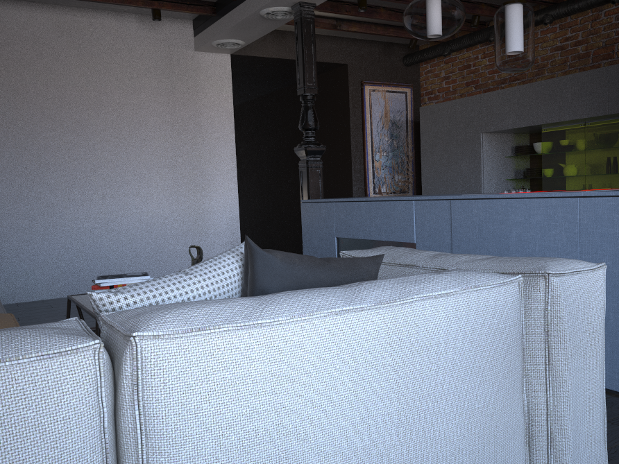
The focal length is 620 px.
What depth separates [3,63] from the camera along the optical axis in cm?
563

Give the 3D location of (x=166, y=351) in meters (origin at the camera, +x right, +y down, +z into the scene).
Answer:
(-0.26, 0.22, 1.12)

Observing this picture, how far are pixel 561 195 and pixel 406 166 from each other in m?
5.22

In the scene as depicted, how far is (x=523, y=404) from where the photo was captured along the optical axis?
1602 millimetres

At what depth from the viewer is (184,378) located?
1.13 metres

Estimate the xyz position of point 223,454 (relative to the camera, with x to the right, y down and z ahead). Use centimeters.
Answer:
(-16, 42, 115)

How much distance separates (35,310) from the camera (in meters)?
5.27

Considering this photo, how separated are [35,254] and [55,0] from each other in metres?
2.32

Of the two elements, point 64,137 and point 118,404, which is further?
point 64,137

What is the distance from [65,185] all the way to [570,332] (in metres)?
5.28

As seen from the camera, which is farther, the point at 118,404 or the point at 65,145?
the point at 65,145

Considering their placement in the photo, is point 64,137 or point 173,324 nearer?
point 173,324

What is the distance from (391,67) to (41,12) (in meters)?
4.00

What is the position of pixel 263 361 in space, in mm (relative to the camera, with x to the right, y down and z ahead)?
(-91, 255, 1207)

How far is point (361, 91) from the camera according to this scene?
7.52 metres

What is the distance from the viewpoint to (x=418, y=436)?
1358 mm

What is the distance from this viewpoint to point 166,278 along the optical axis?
1.47m

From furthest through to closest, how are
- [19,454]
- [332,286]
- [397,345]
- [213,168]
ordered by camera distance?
[213,168] → [332,286] → [397,345] → [19,454]

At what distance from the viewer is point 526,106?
5.65 metres

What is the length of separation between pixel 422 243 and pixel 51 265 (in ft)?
12.7

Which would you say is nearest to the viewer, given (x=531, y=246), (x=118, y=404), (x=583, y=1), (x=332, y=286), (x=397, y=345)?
(x=118, y=404)

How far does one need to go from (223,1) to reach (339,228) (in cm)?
272

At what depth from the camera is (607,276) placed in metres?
2.50
